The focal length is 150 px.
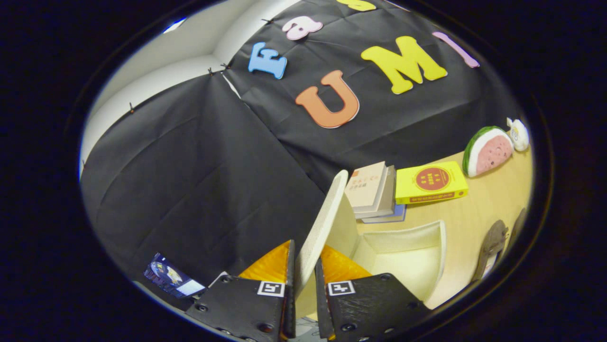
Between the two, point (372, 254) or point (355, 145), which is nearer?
point (372, 254)

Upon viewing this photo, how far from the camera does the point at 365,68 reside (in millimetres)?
526

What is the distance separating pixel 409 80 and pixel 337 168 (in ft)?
2.38

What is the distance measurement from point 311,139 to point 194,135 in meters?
0.70

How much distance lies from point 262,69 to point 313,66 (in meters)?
0.38

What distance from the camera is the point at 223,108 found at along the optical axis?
0.80 metres

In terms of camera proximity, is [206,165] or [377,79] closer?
[377,79]

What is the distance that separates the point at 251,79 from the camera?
0.84 meters

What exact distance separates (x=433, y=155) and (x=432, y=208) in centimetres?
41.3

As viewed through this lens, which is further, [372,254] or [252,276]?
[372,254]

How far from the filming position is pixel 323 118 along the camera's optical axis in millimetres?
804

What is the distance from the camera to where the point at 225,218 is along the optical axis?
2.253ft

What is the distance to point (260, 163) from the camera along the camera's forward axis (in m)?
0.86

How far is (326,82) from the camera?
2.200ft

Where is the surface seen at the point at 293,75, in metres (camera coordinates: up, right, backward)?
(0.665, -0.087, -0.720)

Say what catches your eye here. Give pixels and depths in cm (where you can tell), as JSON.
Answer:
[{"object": "small printed card", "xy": [172, 278]}, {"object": "watermelon-slice toy", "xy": [488, 151]}, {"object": "storage box", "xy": [438, 247]}, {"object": "wooden table", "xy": [479, 204]}, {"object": "yellow book", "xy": [430, 183], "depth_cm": 39.8}]

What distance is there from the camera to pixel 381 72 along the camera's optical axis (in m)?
0.50

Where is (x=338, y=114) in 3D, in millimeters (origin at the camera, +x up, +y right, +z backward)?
(359, 164, -749)
